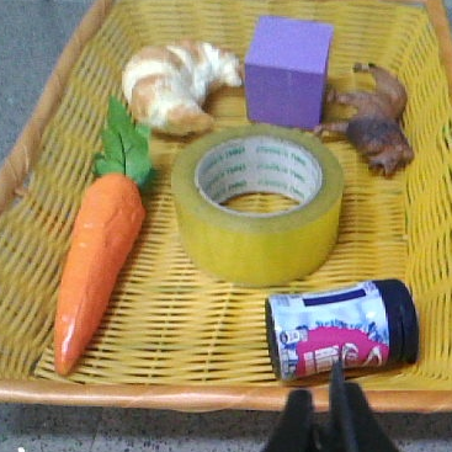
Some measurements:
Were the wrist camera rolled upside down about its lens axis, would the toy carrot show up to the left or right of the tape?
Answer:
right
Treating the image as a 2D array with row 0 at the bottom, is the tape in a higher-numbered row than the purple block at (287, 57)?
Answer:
no
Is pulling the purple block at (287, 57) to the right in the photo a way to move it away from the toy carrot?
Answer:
yes
